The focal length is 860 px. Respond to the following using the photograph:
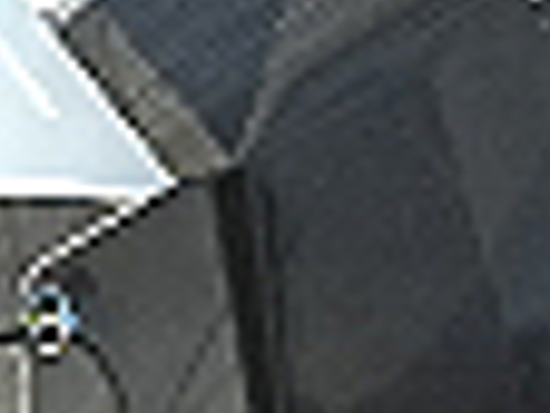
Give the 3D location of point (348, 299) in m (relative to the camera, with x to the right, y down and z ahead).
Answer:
(0.052, 0.064, 0.586)

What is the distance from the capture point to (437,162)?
0.569 m

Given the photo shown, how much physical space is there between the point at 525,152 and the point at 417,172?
0.327 feet

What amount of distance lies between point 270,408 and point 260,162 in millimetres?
192

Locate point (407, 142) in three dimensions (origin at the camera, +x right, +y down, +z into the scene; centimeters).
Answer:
(9.3, -4.5, 59.0)

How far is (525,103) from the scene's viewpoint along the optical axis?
496 mm

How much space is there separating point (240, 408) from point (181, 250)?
12.9 centimetres

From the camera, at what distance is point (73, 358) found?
697mm

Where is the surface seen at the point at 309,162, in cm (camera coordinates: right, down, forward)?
(2.7, -3.3, 64.2)

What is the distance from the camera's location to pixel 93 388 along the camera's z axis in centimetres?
67.9

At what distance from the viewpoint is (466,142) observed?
0.517m

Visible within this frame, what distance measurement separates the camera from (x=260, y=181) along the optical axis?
663 mm

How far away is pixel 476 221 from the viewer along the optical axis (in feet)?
1.646

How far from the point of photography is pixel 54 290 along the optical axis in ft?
2.315

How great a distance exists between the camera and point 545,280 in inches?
18.44
